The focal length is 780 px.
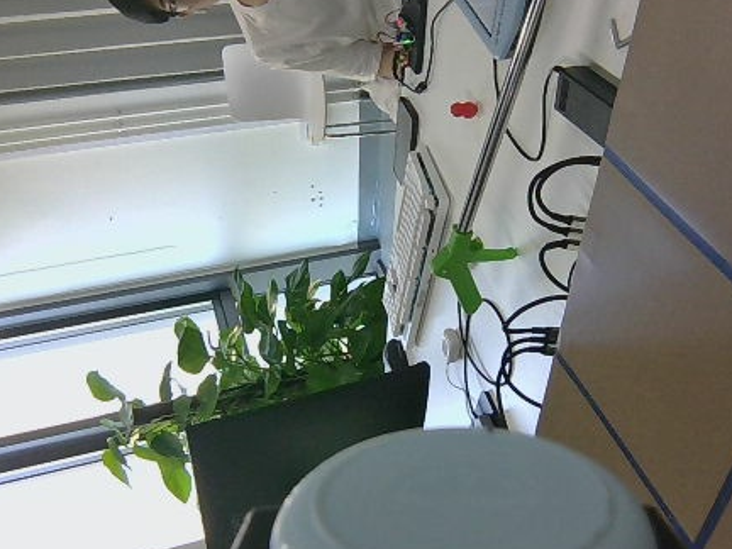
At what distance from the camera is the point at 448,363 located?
4.415 feet

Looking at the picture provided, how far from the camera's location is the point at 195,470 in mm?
987

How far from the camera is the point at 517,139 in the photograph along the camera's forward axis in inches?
37.31

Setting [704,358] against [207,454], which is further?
[207,454]

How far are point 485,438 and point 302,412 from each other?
0.87m

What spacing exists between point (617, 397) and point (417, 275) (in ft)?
2.27

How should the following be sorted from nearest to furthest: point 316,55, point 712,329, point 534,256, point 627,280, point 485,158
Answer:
point 712,329 < point 627,280 < point 485,158 < point 534,256 < point 316,55

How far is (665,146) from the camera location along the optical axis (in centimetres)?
57.2

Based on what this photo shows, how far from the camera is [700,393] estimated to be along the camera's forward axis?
59.1cm

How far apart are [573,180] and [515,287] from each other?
0.24 meters

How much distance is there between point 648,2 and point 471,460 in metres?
0.51

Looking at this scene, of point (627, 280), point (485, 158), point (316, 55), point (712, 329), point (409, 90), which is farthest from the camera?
point (316, 55)

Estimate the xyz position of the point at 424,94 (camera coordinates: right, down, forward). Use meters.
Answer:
(0.093, -0.286, 1.233)

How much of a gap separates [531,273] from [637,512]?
0.87 m

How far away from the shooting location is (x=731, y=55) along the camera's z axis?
49.1 centimetres

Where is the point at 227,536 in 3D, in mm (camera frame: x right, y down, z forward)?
(-191, 362, 1104)

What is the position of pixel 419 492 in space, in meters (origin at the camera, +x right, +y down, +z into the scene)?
(0.009, 0.035, 0.127)

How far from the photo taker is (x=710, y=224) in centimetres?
54.2

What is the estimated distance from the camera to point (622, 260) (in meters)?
0.66

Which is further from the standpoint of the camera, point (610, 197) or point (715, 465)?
point (610, 197)

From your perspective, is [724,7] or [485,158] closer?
[724,7]

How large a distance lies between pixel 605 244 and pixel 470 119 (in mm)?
442

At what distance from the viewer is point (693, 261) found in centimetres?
56.8
